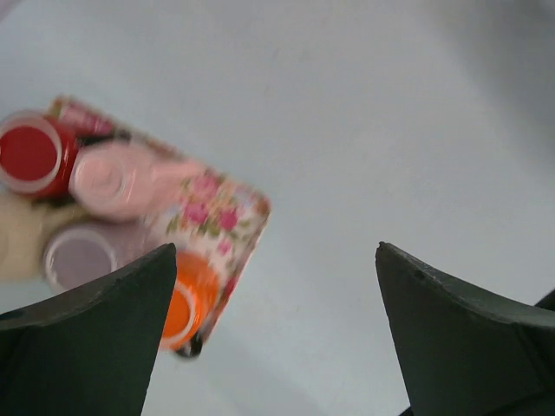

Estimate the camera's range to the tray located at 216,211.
41.8 centimetres
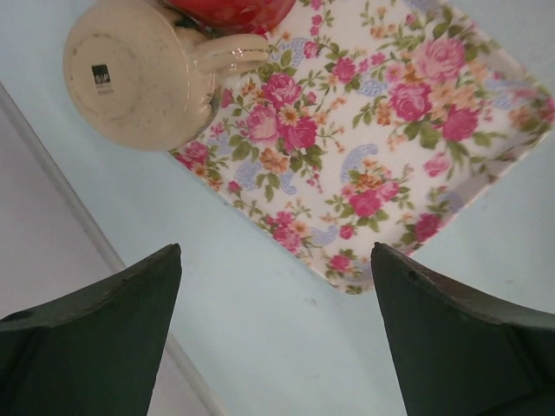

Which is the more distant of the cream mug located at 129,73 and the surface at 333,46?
the surface at 333,46
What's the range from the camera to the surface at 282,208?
30.4 centimetres
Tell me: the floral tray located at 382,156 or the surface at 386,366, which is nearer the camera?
the floral tray located at 382,156
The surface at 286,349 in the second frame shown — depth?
35.8 centimetres
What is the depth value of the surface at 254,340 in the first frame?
43.1 centimetres
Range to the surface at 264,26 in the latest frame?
24.6 centimetres
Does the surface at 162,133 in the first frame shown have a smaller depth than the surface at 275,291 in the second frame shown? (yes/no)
no
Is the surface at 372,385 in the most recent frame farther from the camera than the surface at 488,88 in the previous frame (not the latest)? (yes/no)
no
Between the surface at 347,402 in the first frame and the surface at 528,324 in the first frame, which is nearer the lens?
the surface at 528,324 in the first frame
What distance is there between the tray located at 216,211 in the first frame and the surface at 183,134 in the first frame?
10.2 centimetres
